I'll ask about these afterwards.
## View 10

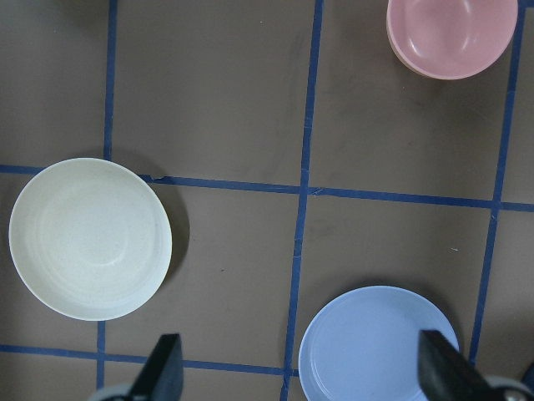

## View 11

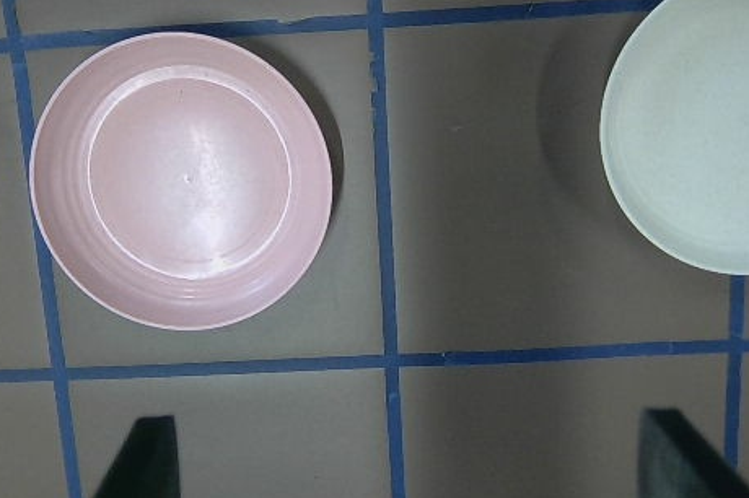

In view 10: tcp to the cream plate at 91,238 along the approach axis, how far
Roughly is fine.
~33 cm

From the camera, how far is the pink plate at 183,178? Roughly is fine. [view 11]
~52 cm

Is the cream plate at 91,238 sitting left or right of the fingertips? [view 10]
Left

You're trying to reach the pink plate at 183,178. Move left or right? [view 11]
Left

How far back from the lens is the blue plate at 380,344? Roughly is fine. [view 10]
~50 cm

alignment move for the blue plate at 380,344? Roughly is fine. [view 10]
Right 13 cm, then down 16 cm

